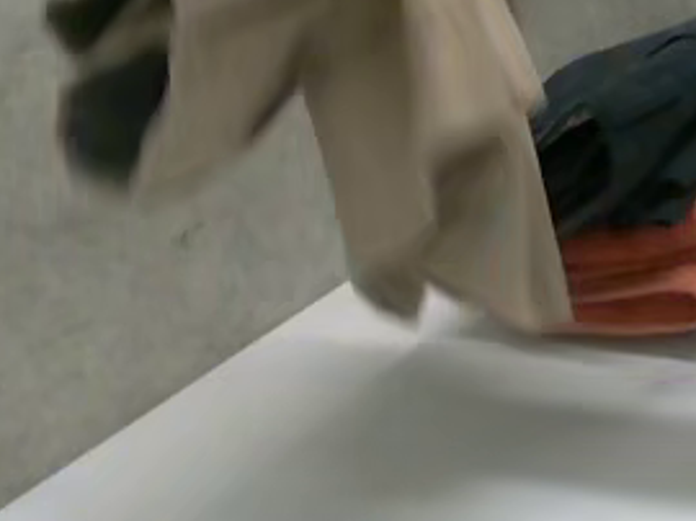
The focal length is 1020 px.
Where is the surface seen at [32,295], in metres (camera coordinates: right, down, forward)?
(-0.219, 0.023, 0.727)

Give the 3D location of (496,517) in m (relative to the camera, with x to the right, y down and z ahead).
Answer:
(0.073, 0.125, 0.503)

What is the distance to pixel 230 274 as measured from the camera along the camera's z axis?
84.9cm

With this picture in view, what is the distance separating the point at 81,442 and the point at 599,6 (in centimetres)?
85.3

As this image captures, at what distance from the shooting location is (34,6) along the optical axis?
2.374ft

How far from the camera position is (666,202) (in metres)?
0.541

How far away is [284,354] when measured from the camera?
2.661 feet

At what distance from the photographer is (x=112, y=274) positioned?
2.529 feet

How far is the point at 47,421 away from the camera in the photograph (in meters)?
0.736

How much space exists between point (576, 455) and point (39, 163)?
42.7 centimetres

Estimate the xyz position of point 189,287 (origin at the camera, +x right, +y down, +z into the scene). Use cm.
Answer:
(-12.5, 2.0, 82.0)

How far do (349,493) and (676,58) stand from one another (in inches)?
11.79

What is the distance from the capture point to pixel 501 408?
1.987ft

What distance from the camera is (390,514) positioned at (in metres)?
0.536

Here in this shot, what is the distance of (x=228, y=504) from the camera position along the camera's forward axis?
0.608 meters
